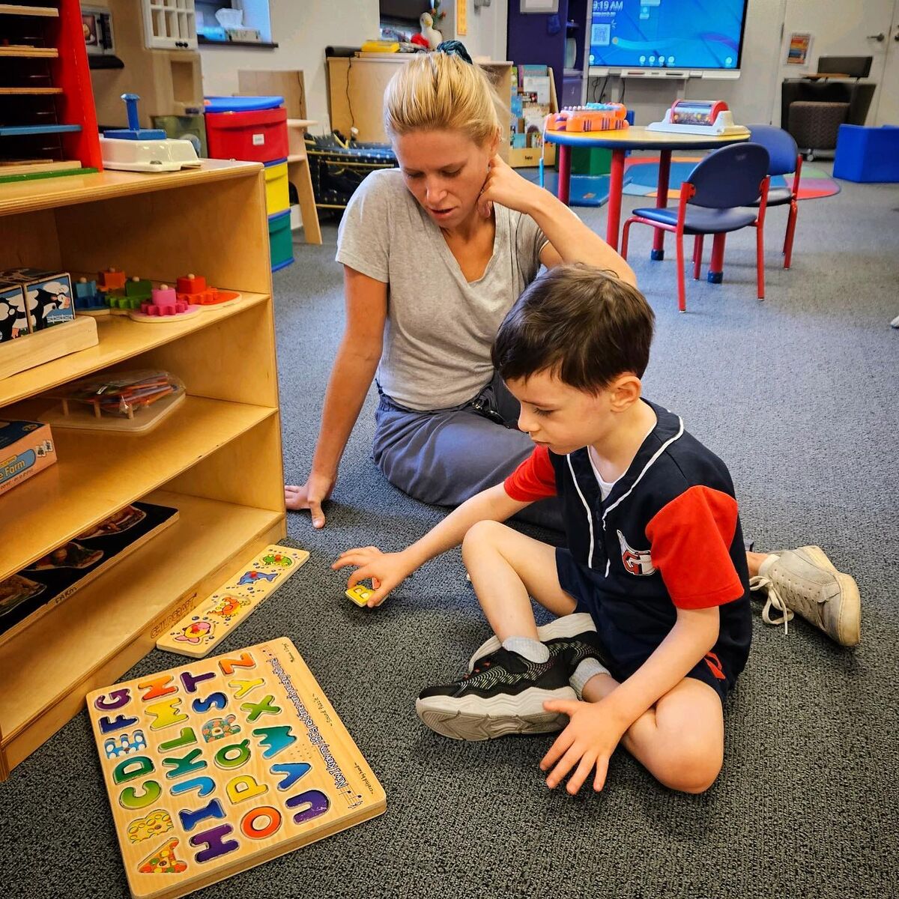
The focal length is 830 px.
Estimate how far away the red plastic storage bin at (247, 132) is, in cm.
318.2
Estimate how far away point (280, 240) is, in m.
3.65
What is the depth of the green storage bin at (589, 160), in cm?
579.3
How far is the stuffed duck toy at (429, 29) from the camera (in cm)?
546.1
